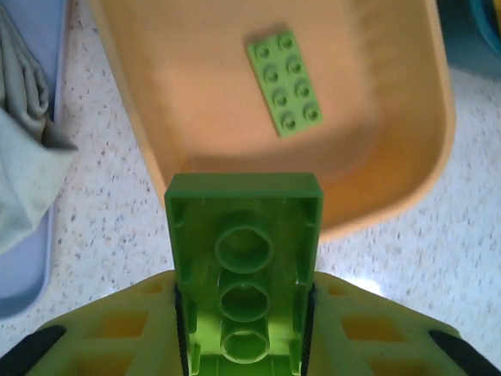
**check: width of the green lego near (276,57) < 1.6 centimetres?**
no

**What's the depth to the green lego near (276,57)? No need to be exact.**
approximately 9 inches

